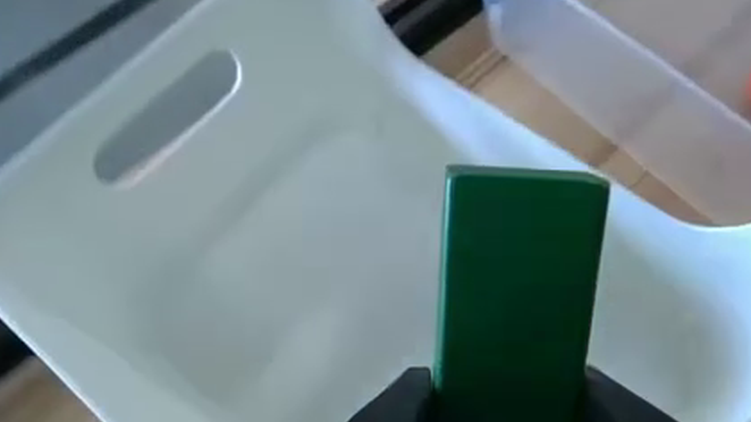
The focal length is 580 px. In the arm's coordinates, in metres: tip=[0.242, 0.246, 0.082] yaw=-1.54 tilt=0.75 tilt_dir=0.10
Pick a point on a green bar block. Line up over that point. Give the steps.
Green bar block: at (523, 329)
Where the gripper would land: (503, 397)
Gap right in the image ≈ 0.003 m
Gap up in the image ≈ 0.006 m
Image right, in the arm's axes = (cos(yaw), sin(yaw)) = (cos(-1.54), sin(-1.54)) = (0.031, -1.000)
Image up, in the arm's axes = (-sin(yaw), cos(yaw)) = (1.000, 0.031)
Move = gap right × image right + gap up × image up = 0.003 × (0.031, -1.000) + 0.006 × (1.000, 0.031) = (0.006, -0.003) m
New position = tip + move = (0.242, 0.246) + (0.006, -0.003) = (0.248, 0.243) m
Length of the move = √(0.006² + (-0.003)²) = 0.007 m
Lined up before the move (within 0.02 m)? 0.007 < 0.02, so yes
